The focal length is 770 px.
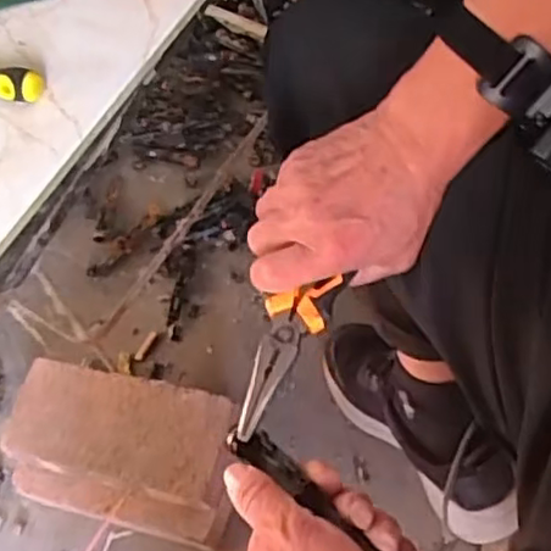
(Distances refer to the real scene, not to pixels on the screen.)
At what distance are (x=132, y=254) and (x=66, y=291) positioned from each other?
0.091 m

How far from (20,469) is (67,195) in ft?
1.385

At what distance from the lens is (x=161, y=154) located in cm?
99.0

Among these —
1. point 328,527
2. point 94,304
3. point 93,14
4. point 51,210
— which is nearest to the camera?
point 328,527

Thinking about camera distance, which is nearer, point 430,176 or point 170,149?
point 430,176

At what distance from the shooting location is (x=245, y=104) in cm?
99.6

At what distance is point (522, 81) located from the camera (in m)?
0.377

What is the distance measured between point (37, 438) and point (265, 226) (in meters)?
0.427

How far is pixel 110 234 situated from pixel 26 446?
0.947 feet

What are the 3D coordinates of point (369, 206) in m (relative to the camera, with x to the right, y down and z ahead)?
(0.052, -0.039, 0.425)

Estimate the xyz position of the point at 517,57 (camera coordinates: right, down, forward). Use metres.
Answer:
(0.119, -0.107, 0.372)

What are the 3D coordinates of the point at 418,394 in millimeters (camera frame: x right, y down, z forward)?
(120, 98, 663)

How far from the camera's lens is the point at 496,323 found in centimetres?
44.2

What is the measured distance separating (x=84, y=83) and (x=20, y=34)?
0.232ft

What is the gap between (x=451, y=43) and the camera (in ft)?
1.307

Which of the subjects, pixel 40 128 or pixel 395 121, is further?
pixel 40 128

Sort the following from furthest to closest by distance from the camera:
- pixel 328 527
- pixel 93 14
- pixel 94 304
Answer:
pixel 94 304
pixel 93 14
pixel 328 527

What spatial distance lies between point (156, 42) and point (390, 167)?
199mm

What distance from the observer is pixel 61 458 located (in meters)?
0.750

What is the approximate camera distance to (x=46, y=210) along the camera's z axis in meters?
0.476

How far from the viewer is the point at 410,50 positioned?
465 mm

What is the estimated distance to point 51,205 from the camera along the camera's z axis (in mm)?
478
